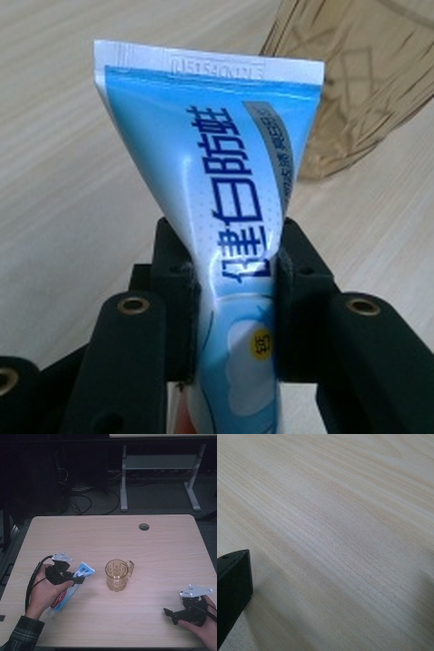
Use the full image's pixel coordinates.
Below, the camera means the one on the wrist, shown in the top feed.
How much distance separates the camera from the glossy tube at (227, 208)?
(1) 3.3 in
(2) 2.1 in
1

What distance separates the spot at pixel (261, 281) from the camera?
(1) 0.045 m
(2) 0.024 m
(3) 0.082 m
3

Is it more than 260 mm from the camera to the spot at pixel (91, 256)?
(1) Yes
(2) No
2

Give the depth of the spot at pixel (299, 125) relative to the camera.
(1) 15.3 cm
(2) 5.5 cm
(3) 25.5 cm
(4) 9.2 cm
4

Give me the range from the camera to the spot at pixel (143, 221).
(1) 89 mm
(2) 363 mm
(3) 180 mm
3

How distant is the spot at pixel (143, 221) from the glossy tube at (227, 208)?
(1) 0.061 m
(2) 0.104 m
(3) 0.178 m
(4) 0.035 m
2

